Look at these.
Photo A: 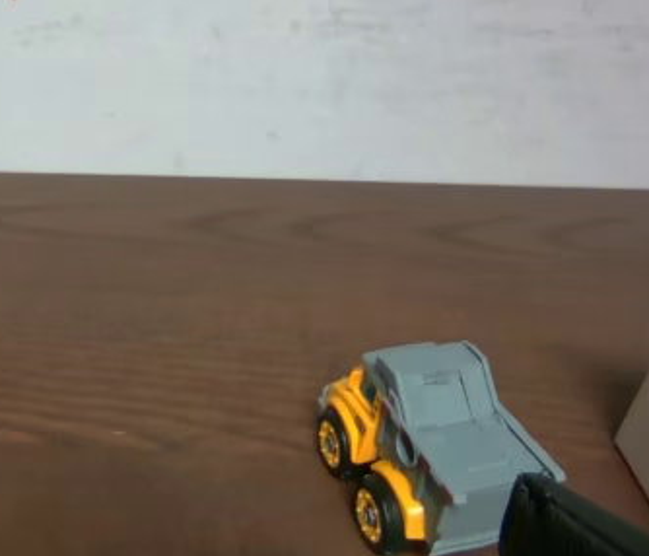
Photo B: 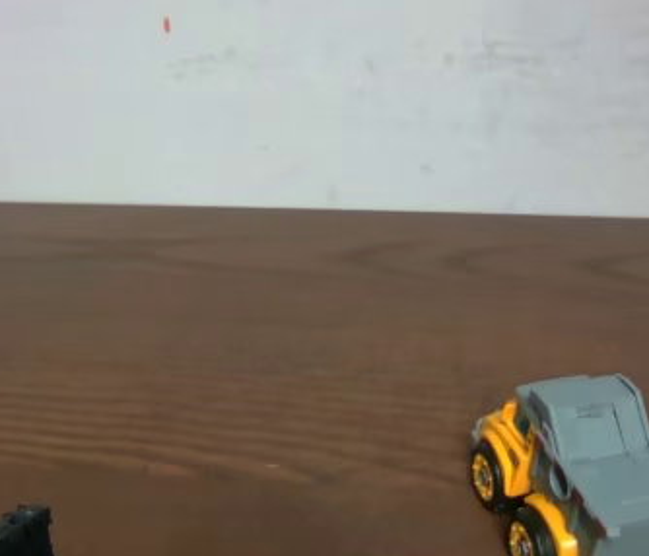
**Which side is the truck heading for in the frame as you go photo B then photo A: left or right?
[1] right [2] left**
[2]

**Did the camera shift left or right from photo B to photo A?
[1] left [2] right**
[2]

